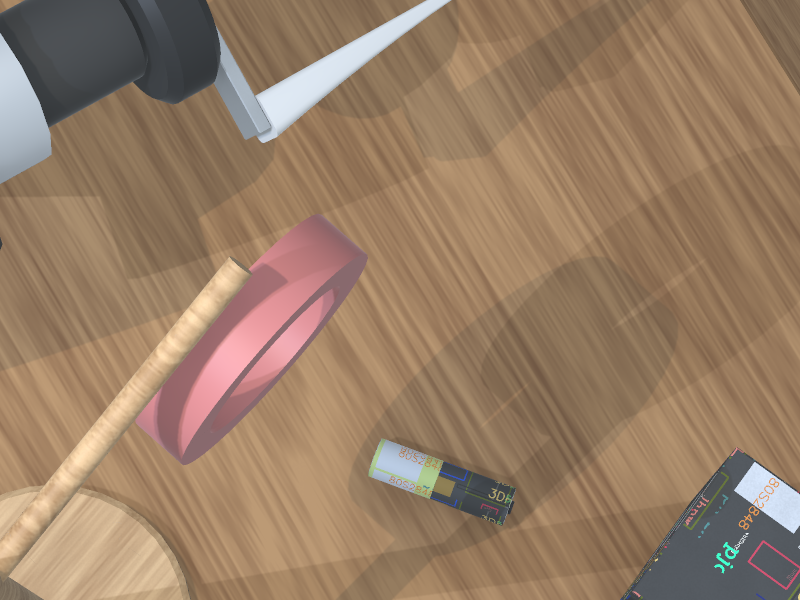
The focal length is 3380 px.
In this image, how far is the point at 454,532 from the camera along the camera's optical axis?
5.025ft

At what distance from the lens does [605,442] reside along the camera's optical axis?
60.54 inches

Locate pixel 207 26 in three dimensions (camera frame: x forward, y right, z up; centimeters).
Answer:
(133.4, -7.6, 10.8)

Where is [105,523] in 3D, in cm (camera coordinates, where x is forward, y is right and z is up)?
(151.9, -13.2, -10.0)

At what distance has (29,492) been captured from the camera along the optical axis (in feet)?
4.990

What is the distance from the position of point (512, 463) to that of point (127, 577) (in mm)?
182

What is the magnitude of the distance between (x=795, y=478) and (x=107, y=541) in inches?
12.30

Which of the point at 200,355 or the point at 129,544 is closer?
the point at 200,355

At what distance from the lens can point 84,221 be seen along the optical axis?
5.100ft

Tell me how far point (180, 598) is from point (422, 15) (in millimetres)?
300

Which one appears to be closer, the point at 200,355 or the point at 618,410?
the point at 200,355

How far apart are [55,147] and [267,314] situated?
0.320 metres

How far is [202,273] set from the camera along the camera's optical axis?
1.550 meters

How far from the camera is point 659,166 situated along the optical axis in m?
1.558

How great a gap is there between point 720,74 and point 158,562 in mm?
343

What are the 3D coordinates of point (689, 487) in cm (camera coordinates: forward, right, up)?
(153.4, 13.1, -8.5)

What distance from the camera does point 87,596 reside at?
1513 millimetres

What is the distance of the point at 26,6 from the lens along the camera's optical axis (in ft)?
4.383

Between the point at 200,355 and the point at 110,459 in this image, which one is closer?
the point at 200,355

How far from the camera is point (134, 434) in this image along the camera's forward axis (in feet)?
5.049

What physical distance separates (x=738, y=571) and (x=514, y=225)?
293 millimetres
